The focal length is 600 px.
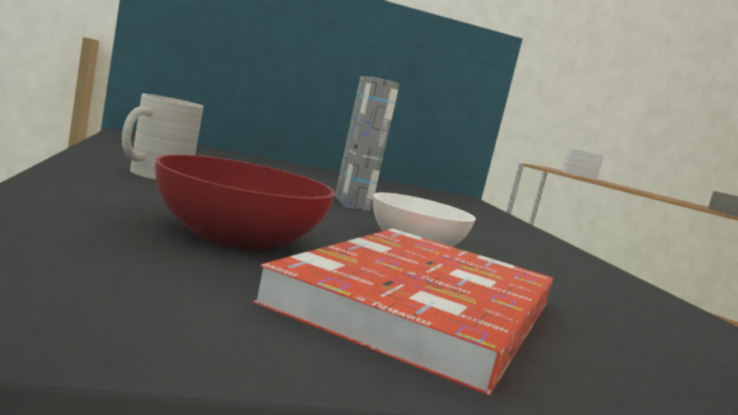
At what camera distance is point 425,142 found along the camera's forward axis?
1287 millimetres

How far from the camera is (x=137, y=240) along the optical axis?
49.4 centimetres

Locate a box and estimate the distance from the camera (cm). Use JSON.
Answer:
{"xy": [366, 142], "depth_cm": 83.8}

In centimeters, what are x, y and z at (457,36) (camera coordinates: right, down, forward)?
(18.4, -35.5, 125.3)

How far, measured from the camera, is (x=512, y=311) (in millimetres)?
434

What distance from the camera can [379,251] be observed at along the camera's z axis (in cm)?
52.3

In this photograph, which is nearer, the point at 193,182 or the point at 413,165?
the point at 193,182

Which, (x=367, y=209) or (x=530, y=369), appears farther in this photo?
(x=367, y=209)

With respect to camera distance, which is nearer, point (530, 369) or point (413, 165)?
point (530, 369)

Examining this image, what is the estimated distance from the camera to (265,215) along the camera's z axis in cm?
49.3

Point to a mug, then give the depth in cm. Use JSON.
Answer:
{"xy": [161, 132], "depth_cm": 74.5}

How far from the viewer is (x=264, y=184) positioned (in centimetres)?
63.8

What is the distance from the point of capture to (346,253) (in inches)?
19.40

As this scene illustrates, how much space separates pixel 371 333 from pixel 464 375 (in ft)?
0.21

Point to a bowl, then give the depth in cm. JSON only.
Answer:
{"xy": [420, 221], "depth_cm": 64.3}

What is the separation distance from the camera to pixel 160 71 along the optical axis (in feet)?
3.72

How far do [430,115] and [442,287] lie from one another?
2.832 feet

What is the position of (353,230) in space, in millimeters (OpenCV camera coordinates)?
(-18, 27, 719)

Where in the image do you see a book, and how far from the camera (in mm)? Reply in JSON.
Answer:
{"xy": [413, 302], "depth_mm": 403}

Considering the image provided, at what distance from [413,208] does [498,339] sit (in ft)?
1.29

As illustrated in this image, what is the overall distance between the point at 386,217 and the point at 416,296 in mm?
249
